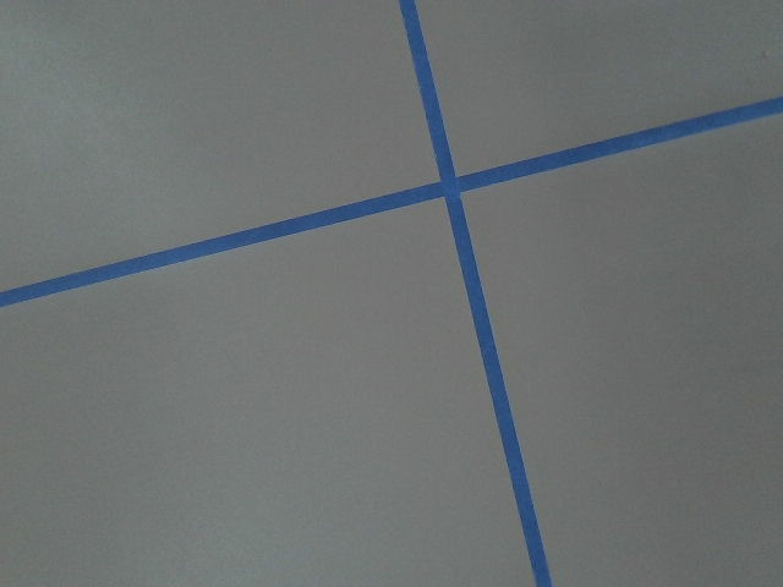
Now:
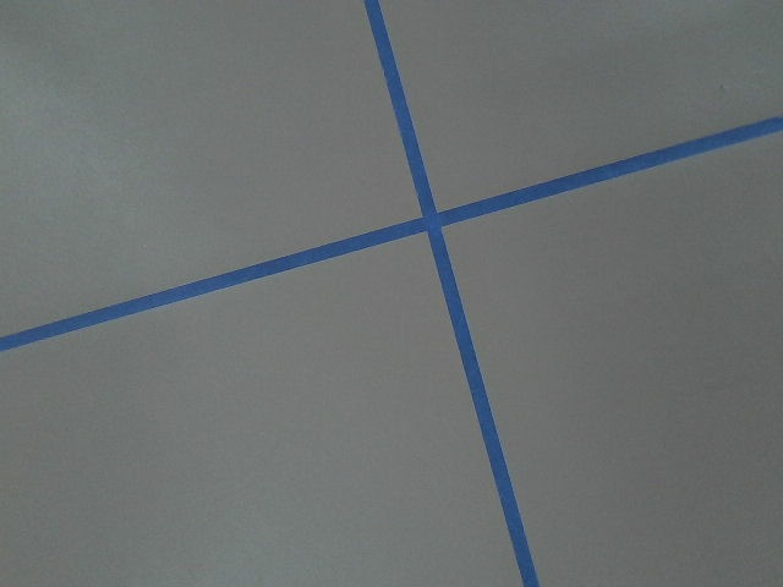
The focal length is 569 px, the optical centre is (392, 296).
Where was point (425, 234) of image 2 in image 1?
[442, 199]
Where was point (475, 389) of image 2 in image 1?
[489, 365]
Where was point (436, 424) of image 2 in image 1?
[446, 401]
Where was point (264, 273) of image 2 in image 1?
[269, 236]
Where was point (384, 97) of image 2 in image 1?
[404, 50]
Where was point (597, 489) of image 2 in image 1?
[613, 473]
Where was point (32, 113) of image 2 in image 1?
[21, 54]
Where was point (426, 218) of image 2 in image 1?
[444, 182]
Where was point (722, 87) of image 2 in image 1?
[764, 54]
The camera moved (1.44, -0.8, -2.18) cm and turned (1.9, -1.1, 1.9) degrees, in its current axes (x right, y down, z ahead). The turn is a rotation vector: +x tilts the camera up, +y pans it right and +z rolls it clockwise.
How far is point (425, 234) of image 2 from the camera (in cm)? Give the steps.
In image 1: (442, 199)
Lens distortion: small
Corrected for the turn = (442, 199) rotated by (-1.9, 1.1, -1.9) degrees = (450, 216)
Disparity in x = 450 - 425 = 25 px
Pixels from centre = 450 - 392 = 58 px
Depth = (focal length * move right - pixels from centre * move ahead) / disparity = (569 * 1.44 - 58 * (-2.18)) / 25 = (819.36 - (-126.44)) / 25 = 945.8 / 25 = 37.8 cm
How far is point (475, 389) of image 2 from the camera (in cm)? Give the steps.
In image 1: (489, 365)
Lens distortion: small
Corrected for the turn = (489, 365) rotated by (-1.9, 1.1, -1.9) degrees = (503, 381)
Disparity in x = 503 - 475 = 28 px
Pixels from centre = 503 - 392 = 111 px
Depth = (focal length * move right - pixels from centre * move ahead) / disparity = (569 * 1.44 - 111 * (-2.18)) / 28 = (819.36 - (-241.98)) / 28 = 1061.34 / 28 = 37.9 cm
